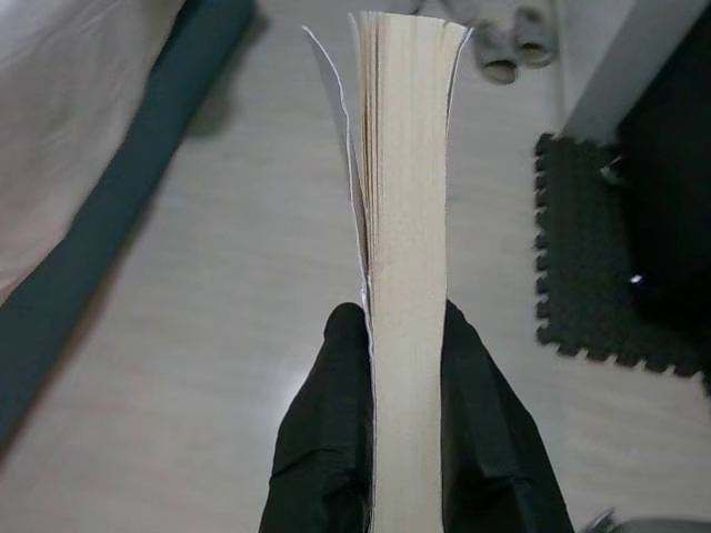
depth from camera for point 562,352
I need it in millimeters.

From the lens, point 562,352 is about 896 mm away.

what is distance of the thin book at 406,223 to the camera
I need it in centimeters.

The thin book at 406,223 is at a depth of 9.0 cm.

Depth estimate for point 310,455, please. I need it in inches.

Point 310,455 is at a depth of 2.4 in.

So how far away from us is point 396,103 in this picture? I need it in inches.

Point 396,103 sits 3.8 in from the camera.

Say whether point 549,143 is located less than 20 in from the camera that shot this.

No

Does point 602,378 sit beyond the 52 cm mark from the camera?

Yes

